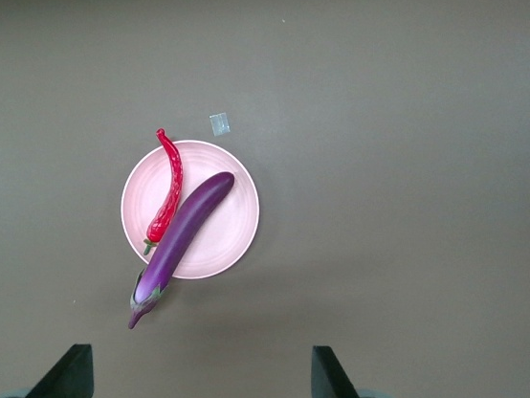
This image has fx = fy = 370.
Operator question: how far should I jog the arm left/right and up/down to center on the eggplant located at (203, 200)? Answer in centimetres. A rough figure will do. -> left: 2; up: 5
Operator question: how far should I jog the arm left/right and up/down to center on the red chili pepper? Answer in centimetres. A rough figure will do. -> left: 9; up: 1
What distance is the eggplant from the camera at? Answer in centimetres. A rough figure will do. -> 51
The pink plate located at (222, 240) closer than 20 centimeters to the fingertips? -> No
